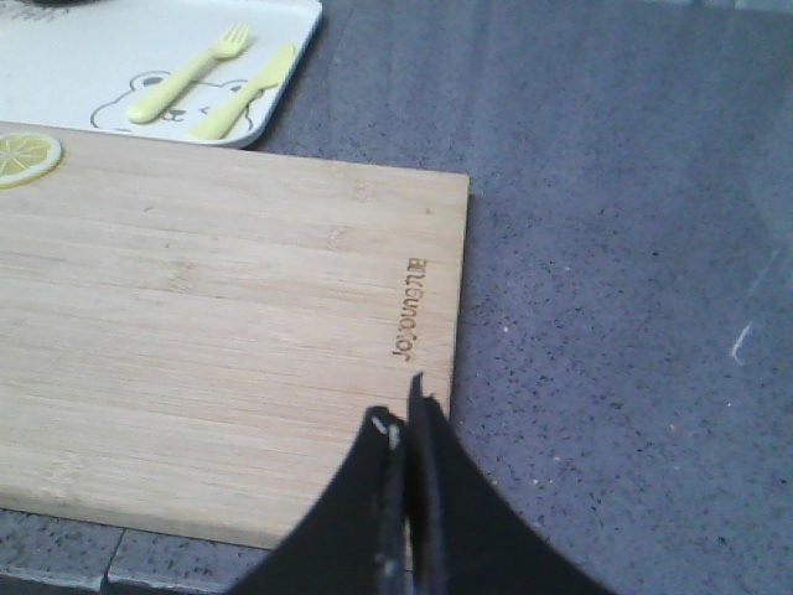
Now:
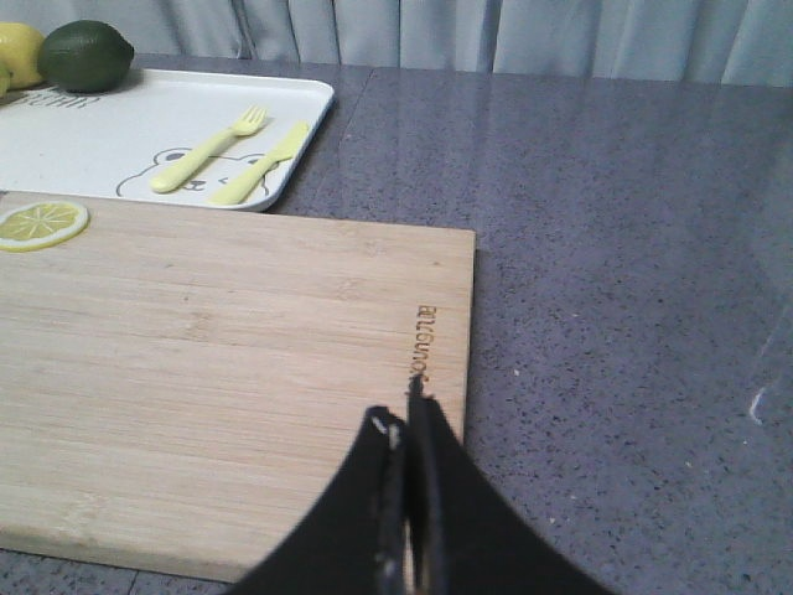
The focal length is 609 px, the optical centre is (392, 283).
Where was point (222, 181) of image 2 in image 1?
[203, 111]
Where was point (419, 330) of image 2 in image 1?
[408, 285]
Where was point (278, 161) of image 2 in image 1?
[262, 89]
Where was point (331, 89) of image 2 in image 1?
[319, 5]
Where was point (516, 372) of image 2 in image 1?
[505, 328]
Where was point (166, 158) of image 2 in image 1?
[144, 82]
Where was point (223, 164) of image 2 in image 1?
[204, 91]
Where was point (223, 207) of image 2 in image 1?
[204, 142]
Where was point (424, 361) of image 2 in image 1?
[413, 318]
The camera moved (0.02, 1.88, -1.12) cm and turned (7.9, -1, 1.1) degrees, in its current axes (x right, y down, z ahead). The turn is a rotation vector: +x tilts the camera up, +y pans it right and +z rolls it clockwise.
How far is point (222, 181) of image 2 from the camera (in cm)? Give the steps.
In image 1: (203, 111)
Lens distortion: small
Without the rotation = (203, 111) rotated by (-7.9, 1, -1.1) degrees = (217, 203)
Parallax in y = 203 - 181 = 22 px
Pixels from centre = 203 - 283 = -80 px
Depth = (focal length · move down - pixels from centre · move ahead) / parallax = (609 · 1.88 - (-80) · (-1.12)) / 22 = (1144.92 - 89.6) / 22 = 1055.32 / 22 = 48.0 cm
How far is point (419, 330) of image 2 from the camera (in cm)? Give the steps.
In image 1: (408, 285)
Lens distortion: small
Without the rotation = (408, 285) rotated by (-7.9, 1, -1.1) degrees = (420, 369)
Parallax in y = 369 - 330 = 39 px
Pixels from centre = 369 - 283 = 86 px
Depth = (focal length · move down - pixels from centre · move ahead) / parallax = (609 · 1.88 - 86 · (-1.12)) / 39 = (1144.92 - (-96.32)) / 39 = 1241.24 / 39 = 31.8 cm
